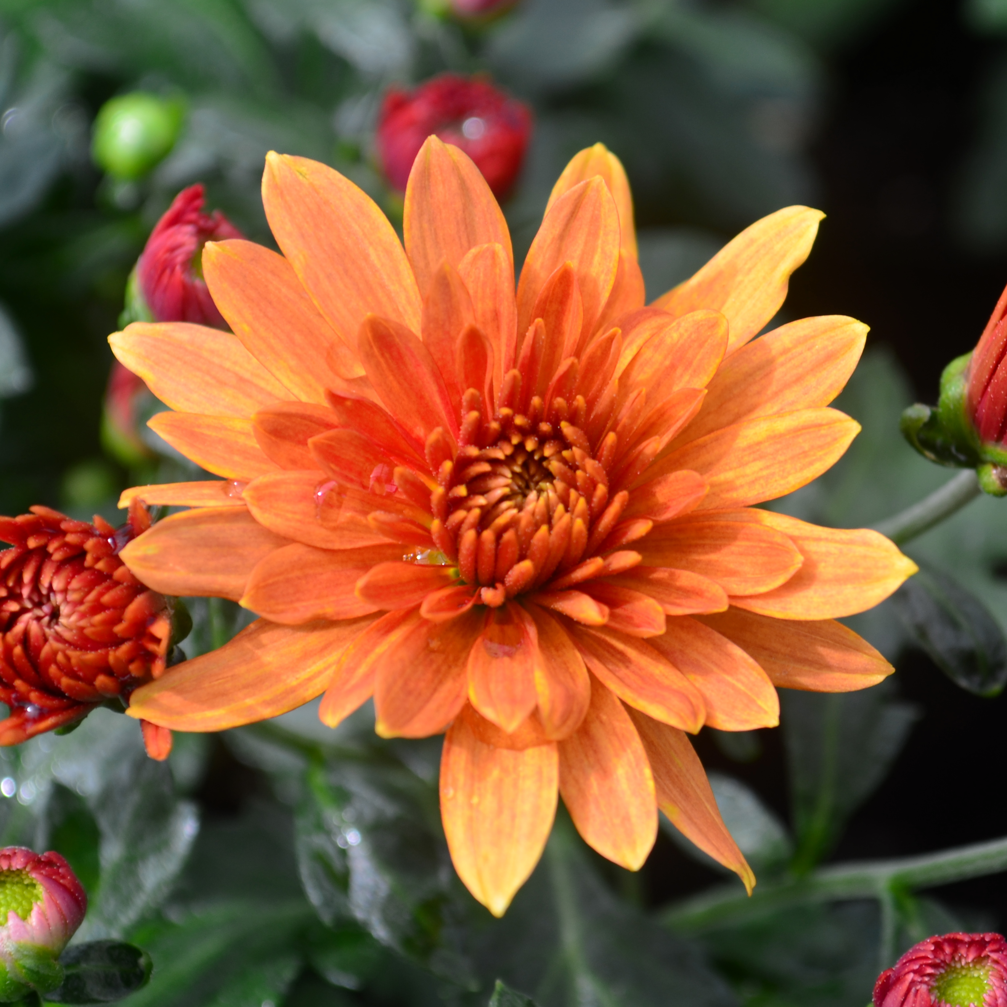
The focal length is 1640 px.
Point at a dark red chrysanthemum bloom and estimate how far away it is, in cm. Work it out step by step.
Position in the image: (454, 126)
Edges: (379, 122), (529, 134)
Apparent size = sqrt((529 - 379)^2 + (134 - 122)^2) = 150 px
Physical size ≈ 1.5 cm
Distance from the camera = focal length * physical size / apparent size = 1640 * 1.5 / 150 = 16.4 cm
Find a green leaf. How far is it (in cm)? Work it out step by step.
Position in the image: (382, 858)
Edges: (327, 761), (460, 985)
Apparent size = sqrt((460 - 327)^2 + (985 - 761)^2) = 261 px
Physical size ≈ 2.4 cm
Distance from the camera = focal length * physical size / apparent size = 1640 * 2.4 / 261 = 15.1 cm
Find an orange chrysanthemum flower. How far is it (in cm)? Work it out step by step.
Position in the image: (511, 500)
Edges: (136, 325), (873, 682)
Apparent size = sqrt((873 - 136)^2 + (682 - 325)^2) = 819 px
Physical size ≈ 6.2 cm
Distance from the camera = focal length * physical size / apparent size = 1640 * 6.2 / 819 = 12.4 cm
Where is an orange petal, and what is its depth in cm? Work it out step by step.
Position in the image: (246, 678)
Edges: (131, 716), (375, 617)
Apparent size = sqrt((375 - 131)^2 + (716 - 617)^2) = 263 px
Physical size ≈ 1.9 cm
Distance from the camera = focal length * physical size / apparent size = 1640 * 1.9 / 263 = 11.8 cm
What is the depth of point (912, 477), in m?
0.188
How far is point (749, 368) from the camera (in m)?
0.128
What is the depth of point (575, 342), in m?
0.127
